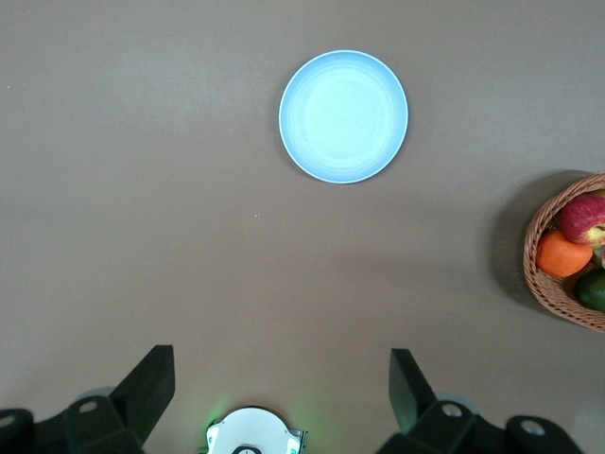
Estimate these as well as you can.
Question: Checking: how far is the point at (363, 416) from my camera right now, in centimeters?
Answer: 72.5 centimeters

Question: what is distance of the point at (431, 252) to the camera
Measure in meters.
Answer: 0.638 meters

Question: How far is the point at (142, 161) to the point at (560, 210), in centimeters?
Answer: 68.0 centimeters

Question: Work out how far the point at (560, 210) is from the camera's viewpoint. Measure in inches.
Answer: 22.3 inches

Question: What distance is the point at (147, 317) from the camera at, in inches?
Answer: 27.1 inches

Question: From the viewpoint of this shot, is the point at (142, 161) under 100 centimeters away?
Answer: yep

